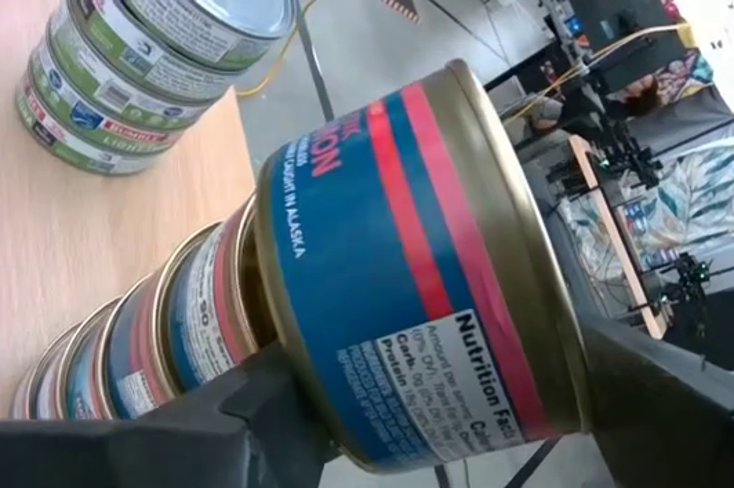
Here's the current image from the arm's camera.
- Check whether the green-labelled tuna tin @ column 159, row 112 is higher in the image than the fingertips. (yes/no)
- Yes.
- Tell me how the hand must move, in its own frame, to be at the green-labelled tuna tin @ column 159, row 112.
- 155 mm left / 42 mm up / 159 mm forward.
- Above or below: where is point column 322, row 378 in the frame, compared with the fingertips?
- Below.
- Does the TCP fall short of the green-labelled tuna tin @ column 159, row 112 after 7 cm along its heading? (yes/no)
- Yes.
